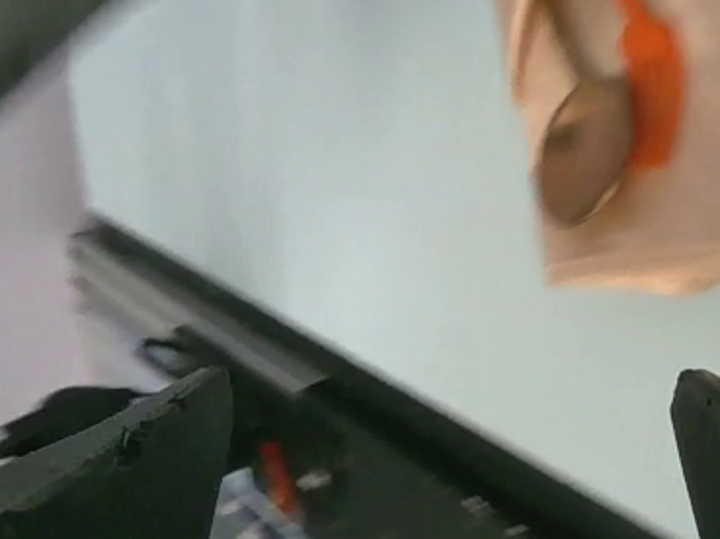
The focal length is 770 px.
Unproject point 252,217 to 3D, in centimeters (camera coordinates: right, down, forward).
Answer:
(-6.5, -3.2, 48.5)

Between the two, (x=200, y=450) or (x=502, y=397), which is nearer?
(x=200, y=450)

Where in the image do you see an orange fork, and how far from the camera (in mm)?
(644, 41), 236 mm

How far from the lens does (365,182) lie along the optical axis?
39.0 centimetres

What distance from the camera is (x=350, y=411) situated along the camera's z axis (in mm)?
454

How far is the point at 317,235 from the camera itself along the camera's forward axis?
1.427 feet

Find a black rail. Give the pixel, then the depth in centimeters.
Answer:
[469, 471], 38.4 centimeters

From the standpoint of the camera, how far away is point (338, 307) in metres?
0.43

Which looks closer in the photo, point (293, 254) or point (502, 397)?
point (502, 397)

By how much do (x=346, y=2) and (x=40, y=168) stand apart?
1.448 ft

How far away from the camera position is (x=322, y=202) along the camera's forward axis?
423 millimetres

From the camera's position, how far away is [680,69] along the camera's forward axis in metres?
0.23

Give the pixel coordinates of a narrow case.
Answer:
(713, 81)

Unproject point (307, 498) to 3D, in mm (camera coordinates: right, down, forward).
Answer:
(-34, 152, 508)

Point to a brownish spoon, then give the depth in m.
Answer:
[580, 151], 0.259 m

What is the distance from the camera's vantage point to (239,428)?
1.691 feet

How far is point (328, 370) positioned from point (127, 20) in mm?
284

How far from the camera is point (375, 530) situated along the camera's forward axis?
45.2 centimetres

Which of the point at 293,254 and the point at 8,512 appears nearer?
the point at 8,512

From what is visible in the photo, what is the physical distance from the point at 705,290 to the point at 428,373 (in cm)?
16.5

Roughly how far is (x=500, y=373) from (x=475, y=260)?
5.4 centimetres
